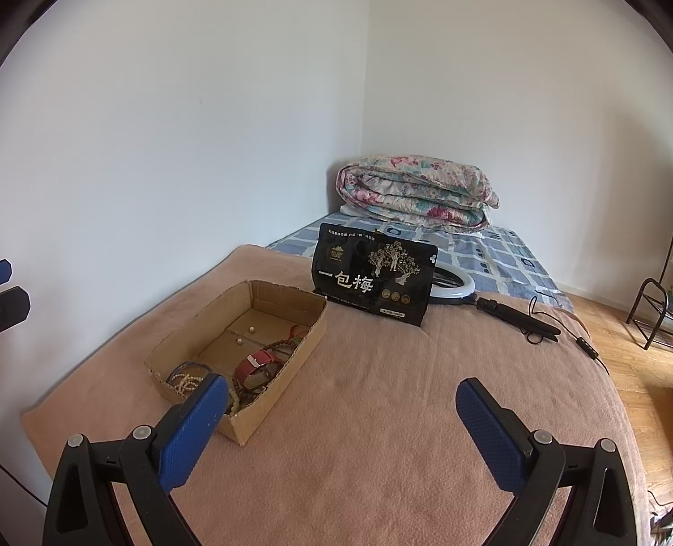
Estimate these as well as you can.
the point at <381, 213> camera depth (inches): 49
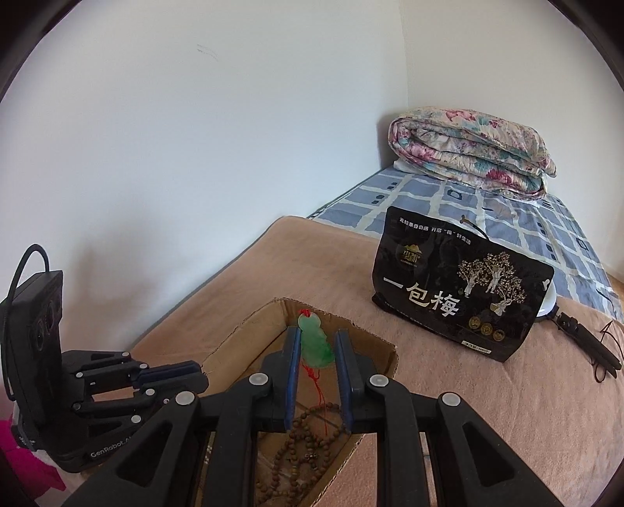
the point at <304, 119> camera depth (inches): 20
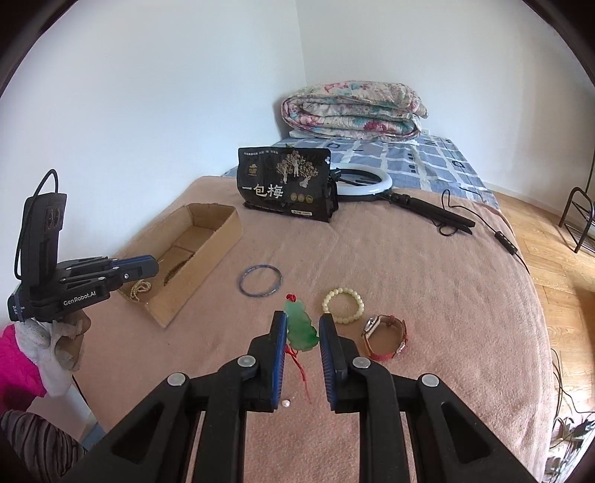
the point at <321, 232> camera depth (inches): 18
